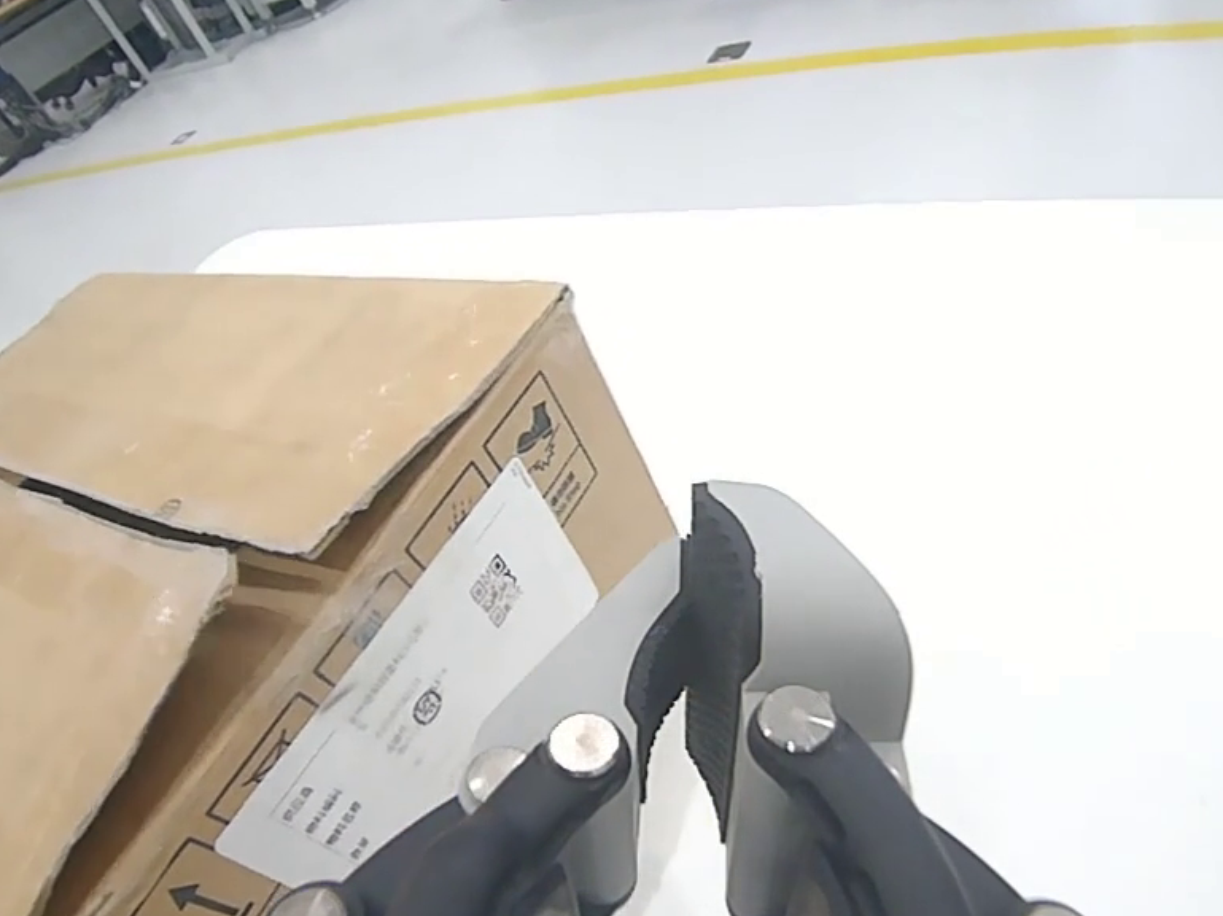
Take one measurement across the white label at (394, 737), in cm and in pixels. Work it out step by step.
Real span ≈ 12.9 cm
Edge pixels: (281, 883), (559, 527)
Apparent span = √((559 − 281)² + (883 − 527)²) = 452 px
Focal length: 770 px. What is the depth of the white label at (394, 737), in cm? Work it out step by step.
Distance from the camera = focal length × real span / apparent span = 770 × 12.9 / 452 = 22.0 cm
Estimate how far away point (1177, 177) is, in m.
1.39
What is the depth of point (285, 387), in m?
0.25
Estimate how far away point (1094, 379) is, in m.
0.37
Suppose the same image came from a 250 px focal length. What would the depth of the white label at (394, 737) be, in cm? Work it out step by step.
Distance from the camera = focal length × real span / apparent span = 250 × 12.9 / 452 = 7.1 cm
